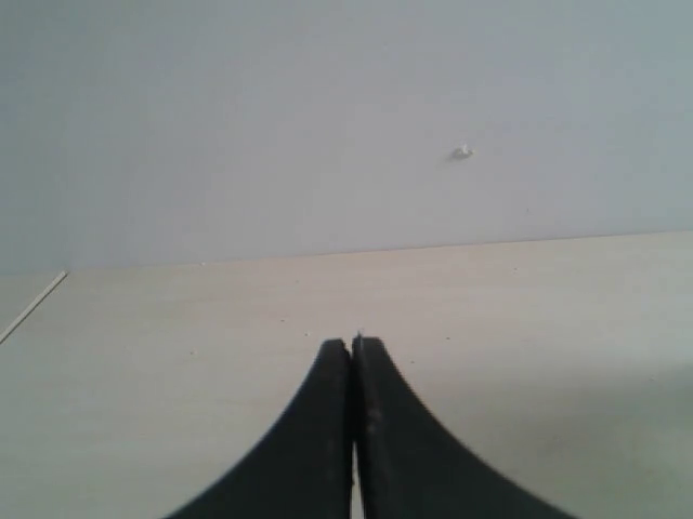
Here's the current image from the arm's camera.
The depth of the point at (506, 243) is 70.1 centimeters.
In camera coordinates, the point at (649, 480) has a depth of 35.1 centimeters.
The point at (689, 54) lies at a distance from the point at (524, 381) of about 41.2 centimeters.
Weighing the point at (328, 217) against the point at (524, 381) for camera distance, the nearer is the point at (524, 381).
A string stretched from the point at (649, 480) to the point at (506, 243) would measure 38.0 centimeters.
